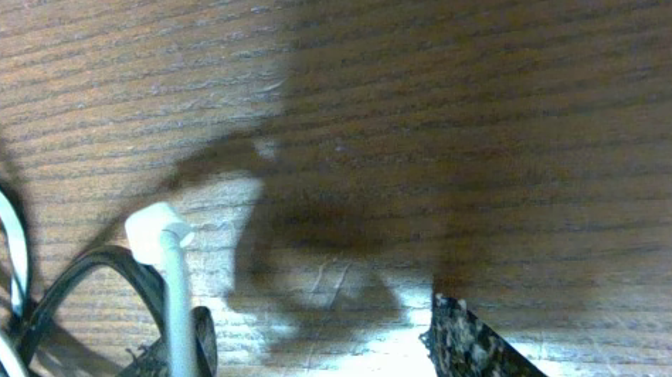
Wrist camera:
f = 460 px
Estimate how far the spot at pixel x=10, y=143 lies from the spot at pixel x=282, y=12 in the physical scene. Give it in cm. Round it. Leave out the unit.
8
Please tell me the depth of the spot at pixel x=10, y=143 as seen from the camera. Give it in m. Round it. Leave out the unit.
0.11
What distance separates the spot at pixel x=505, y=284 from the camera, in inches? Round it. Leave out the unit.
4
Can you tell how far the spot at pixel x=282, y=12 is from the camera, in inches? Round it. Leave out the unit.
3
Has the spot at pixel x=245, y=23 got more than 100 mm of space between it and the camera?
no
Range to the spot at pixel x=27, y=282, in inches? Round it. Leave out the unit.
5
